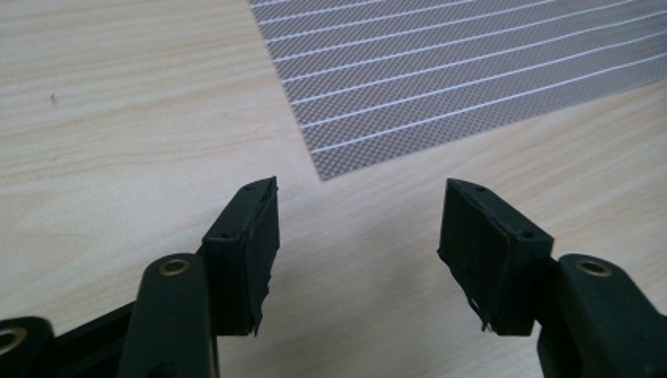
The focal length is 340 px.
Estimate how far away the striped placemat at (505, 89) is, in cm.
15.8
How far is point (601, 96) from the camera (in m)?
0.155
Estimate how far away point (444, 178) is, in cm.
13.2
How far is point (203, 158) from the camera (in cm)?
13.0
